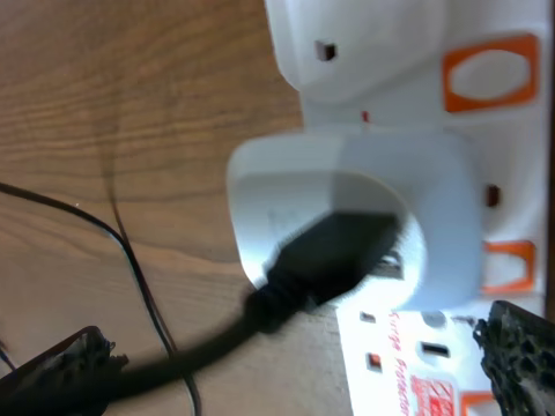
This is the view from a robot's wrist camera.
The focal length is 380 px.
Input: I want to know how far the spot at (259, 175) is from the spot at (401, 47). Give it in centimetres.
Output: 4.8 cm
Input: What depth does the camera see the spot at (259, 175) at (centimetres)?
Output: 9.5 cm
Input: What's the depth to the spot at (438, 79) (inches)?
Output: 3.6 in
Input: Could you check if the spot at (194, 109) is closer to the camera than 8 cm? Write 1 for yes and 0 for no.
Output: 0
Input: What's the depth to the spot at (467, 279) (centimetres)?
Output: 8.6 cm
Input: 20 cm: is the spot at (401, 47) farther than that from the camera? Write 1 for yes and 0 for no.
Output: 0
